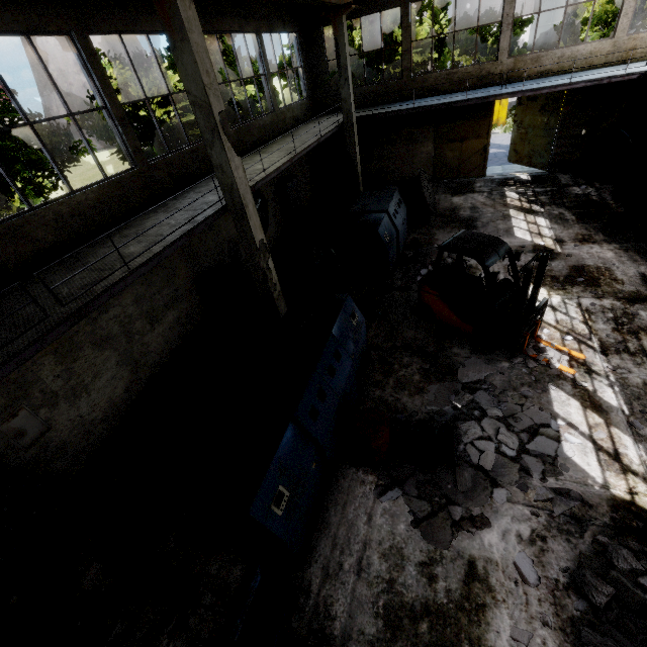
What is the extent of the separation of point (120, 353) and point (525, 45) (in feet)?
167

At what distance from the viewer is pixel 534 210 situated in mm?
13422

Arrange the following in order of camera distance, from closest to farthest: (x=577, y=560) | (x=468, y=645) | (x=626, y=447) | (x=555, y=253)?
(x=468, y=645), (x=577, y=560), (x=626, y=447), (x=555, y=253)

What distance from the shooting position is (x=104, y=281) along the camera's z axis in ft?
17.5

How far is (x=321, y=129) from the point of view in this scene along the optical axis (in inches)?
542

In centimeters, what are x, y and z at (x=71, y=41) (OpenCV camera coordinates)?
(-524, -584, 671)

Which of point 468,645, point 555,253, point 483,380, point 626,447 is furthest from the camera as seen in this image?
point 555,253

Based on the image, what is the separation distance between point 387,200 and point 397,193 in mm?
1065

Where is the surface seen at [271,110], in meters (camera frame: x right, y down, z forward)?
(-2.26, -9.24, 14.04)

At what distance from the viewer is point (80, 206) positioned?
23.0 feet

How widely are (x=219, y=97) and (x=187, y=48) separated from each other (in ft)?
2.90

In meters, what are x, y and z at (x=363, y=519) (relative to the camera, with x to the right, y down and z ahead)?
(0.69, 3.39, 5.61)

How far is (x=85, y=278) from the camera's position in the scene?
5.58 metres

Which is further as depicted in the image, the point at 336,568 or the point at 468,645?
the point at 336,568

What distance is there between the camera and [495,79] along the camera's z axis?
1466 cm

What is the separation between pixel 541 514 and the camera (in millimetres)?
5215

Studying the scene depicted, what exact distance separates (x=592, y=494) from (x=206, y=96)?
9.80 meters

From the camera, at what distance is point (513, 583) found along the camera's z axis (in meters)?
4.62

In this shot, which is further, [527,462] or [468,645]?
[527,462]

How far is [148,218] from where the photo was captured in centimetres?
780

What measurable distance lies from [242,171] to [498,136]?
25591 mm

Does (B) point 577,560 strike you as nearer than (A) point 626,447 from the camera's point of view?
Yes

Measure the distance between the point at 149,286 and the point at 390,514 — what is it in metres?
7.93
